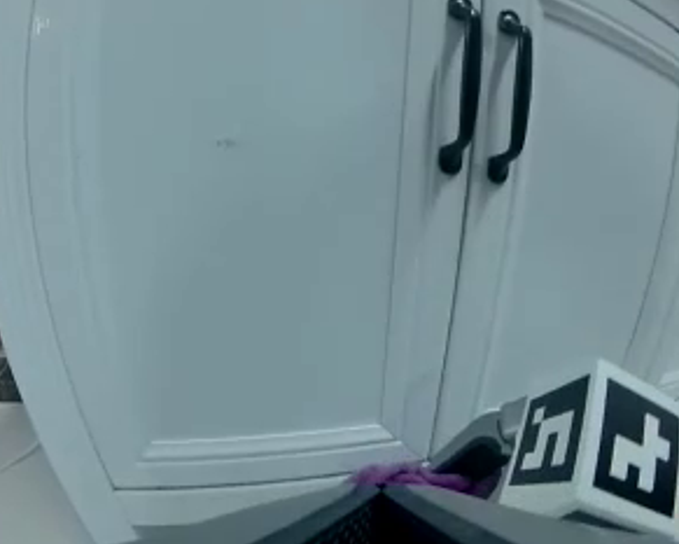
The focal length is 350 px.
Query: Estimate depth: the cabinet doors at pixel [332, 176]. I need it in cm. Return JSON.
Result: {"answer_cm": 22.1}
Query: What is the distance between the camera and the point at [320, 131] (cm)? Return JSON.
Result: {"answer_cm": 21.3}
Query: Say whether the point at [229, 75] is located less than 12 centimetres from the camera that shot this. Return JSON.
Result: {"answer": false}
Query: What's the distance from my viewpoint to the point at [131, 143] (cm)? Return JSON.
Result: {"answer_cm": 19.5}
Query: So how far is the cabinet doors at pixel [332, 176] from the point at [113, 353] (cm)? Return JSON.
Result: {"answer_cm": 19.2}
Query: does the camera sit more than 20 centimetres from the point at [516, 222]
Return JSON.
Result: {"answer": true}
